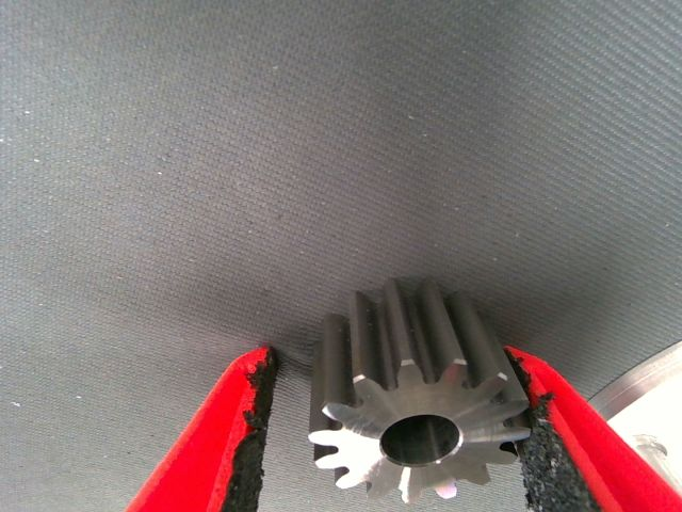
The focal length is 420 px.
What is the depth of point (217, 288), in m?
0.085
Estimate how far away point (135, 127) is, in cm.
6.9
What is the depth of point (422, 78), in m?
0.067
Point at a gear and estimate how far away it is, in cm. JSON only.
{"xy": [418, 392], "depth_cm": 7.1}
